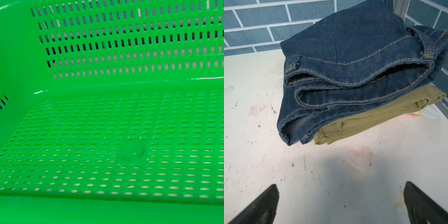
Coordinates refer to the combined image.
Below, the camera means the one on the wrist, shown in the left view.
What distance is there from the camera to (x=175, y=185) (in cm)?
22.3

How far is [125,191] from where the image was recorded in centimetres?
23.3

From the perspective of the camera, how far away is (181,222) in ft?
0.31

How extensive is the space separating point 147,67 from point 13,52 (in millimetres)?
142

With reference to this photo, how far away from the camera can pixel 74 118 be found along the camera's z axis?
32.8 cm

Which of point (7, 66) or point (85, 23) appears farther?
point (7, 66)

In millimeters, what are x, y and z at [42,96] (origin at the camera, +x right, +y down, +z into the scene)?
(-78, -13, 377)

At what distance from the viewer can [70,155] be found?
286 millimetres

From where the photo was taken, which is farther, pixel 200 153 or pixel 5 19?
pixel 5 19

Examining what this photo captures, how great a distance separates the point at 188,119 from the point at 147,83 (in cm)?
7.3

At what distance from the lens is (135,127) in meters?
0.29

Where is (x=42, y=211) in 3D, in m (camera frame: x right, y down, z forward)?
(-0.026, 0.036, 0.116)

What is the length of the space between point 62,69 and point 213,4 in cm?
17.1

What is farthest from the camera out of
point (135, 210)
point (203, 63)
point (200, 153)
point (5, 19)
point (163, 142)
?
point (5, 19)

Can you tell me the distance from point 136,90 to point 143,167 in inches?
4.30

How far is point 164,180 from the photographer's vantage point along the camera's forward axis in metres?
0.23

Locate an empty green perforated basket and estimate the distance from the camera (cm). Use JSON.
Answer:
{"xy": [155, 216], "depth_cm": 10.0}

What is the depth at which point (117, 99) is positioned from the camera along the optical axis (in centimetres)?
33.6
